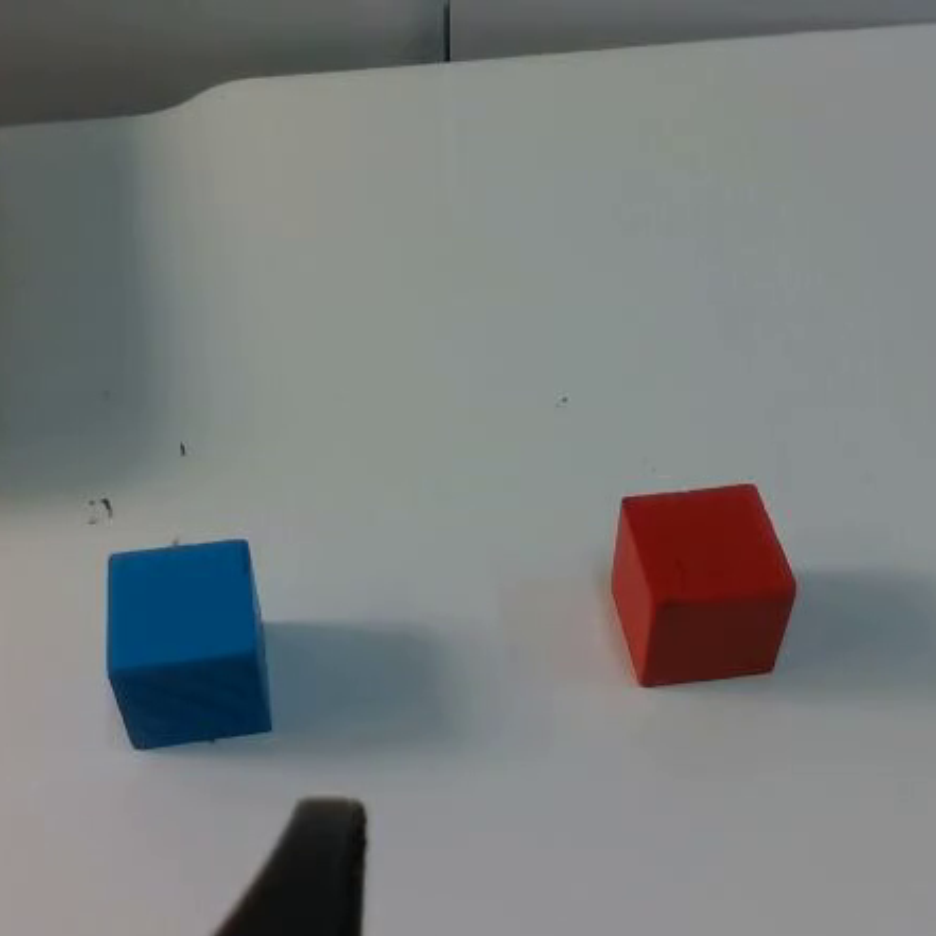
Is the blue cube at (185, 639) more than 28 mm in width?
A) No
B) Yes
B) Yes
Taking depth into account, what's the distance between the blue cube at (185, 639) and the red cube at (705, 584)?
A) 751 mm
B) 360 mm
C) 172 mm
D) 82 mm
C) 172 mm
